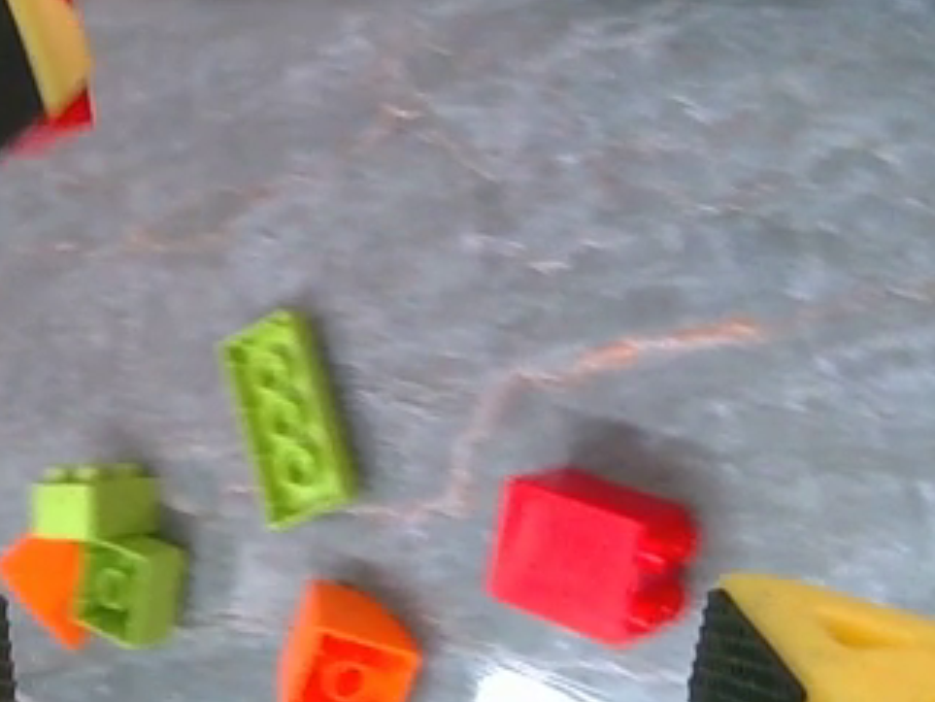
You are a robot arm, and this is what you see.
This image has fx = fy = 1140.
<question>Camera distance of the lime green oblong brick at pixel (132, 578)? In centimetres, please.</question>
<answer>39.2</answer>
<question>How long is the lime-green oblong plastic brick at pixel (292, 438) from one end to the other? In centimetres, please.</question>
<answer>6.5</answer>
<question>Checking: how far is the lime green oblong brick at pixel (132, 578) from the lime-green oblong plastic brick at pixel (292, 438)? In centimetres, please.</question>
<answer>8.3</answer>
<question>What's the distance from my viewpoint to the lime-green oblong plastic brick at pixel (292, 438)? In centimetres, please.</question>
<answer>36.5</answer>
